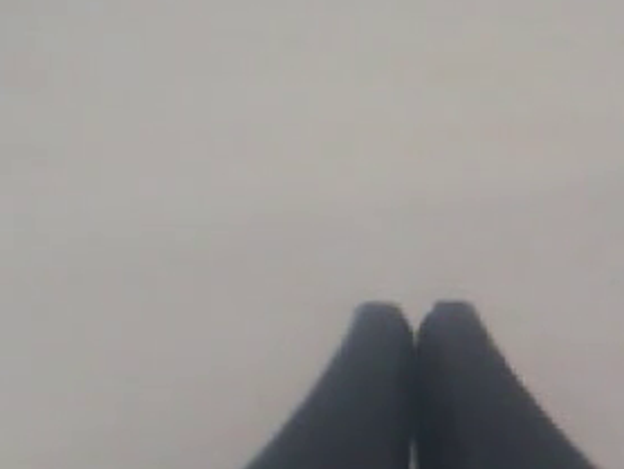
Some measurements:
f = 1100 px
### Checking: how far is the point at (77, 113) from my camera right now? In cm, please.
44.8cm

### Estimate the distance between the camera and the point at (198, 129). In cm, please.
44.4cm

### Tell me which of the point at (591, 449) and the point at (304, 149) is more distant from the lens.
the point at (304, 149)

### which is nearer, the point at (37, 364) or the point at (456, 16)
the point at (37, 364)

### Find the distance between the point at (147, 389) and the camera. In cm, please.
34.6cm

